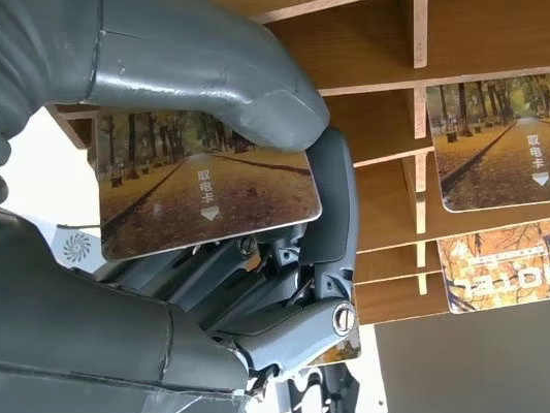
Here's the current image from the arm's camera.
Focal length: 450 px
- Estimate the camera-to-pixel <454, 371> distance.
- 31.8 cm
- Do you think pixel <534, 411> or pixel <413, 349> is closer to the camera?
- Pixel <534, 411>
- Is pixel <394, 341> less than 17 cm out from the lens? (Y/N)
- N
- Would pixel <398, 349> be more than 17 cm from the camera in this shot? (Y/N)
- Y
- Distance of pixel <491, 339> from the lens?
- 32.3 cm
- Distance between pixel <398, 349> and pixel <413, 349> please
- 1.1 cm
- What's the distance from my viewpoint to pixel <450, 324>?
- 33.8 cm
